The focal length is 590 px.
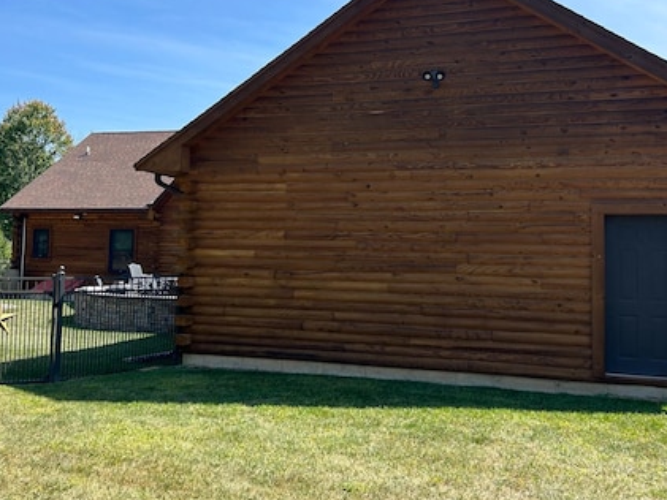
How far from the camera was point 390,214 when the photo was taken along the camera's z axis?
919 cm

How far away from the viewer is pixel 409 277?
9.12 m

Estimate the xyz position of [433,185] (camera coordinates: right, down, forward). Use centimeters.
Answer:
(149, -98, 900)

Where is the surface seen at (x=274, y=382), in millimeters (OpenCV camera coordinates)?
(-877, 1933, 8865)

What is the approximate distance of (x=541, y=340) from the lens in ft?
28.4

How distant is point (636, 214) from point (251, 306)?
5822 millimetres

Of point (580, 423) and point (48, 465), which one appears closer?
point (48, 465)

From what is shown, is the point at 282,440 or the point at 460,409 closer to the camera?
the point at 282,440

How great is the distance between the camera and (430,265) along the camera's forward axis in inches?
355

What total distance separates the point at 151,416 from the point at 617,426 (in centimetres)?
523

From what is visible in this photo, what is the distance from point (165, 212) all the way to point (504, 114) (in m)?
14.9

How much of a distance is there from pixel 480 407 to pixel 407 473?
8.59 ft

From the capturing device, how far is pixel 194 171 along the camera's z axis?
32.5ft

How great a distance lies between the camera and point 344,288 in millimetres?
9395

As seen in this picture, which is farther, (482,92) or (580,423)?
(482,92)

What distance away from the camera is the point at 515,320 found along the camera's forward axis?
8732 millimetres

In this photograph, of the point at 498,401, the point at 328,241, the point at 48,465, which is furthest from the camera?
the point at 328,241

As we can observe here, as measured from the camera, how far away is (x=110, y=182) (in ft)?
76.3

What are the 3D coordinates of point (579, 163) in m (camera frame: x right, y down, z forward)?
(3.41, -1.22, 8.49)

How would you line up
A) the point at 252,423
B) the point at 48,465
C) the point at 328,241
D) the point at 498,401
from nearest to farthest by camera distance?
the point at 48,465
the point at 252,423
the point at 498,401
the point at 328,241

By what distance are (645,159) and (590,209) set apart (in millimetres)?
966

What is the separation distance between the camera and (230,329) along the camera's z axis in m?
9.89

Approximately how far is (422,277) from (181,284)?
4006 mm
